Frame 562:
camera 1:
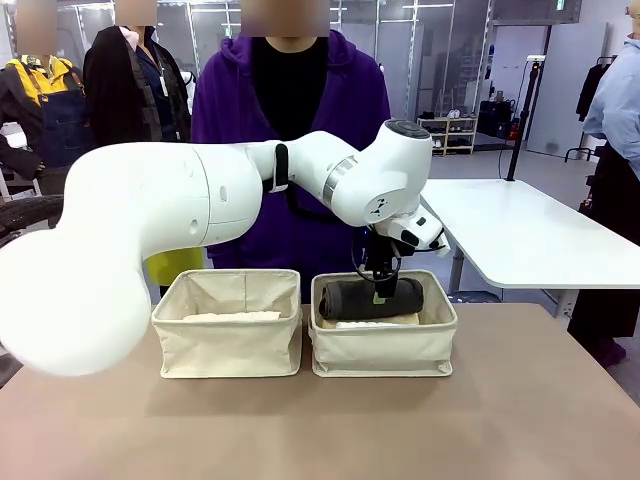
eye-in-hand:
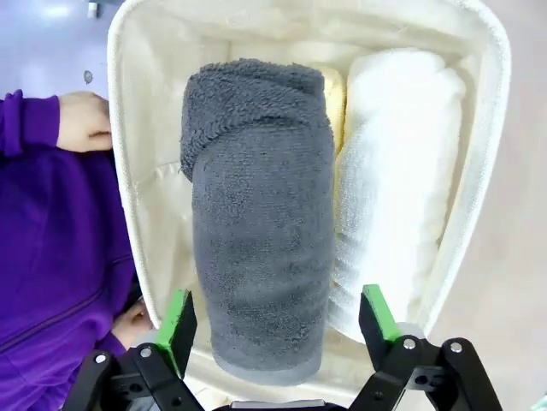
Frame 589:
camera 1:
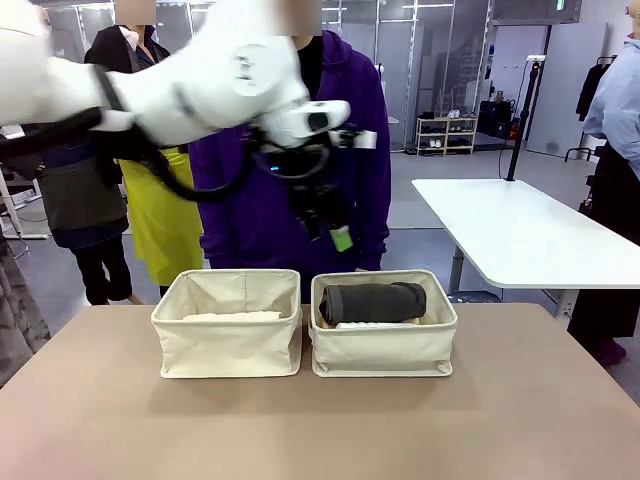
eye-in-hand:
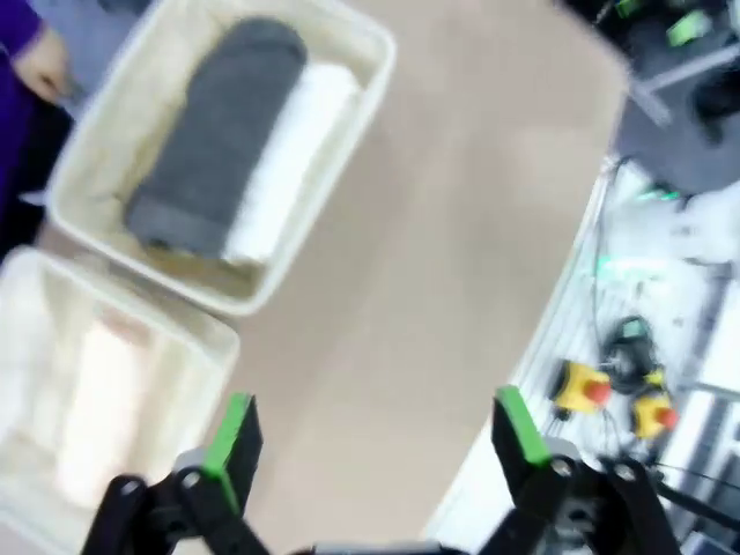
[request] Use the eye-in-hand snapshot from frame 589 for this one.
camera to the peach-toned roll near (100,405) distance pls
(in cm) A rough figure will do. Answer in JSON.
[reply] {"estimate_cm": 34}
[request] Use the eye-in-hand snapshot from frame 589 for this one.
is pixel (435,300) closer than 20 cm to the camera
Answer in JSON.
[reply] {"estimate": false}
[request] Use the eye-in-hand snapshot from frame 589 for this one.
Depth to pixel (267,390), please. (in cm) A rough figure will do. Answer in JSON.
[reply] {"estimate_cm": 44}
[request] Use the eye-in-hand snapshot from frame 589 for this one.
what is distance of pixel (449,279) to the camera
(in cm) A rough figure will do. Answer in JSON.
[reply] {"estimate_cm": 48}
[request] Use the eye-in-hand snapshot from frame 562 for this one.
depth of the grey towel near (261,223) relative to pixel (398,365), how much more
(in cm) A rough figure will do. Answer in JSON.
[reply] {"estimate_cm": 5}
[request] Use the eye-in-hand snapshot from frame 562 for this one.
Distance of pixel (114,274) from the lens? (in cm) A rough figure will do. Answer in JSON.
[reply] {"estimate_cm": 44}
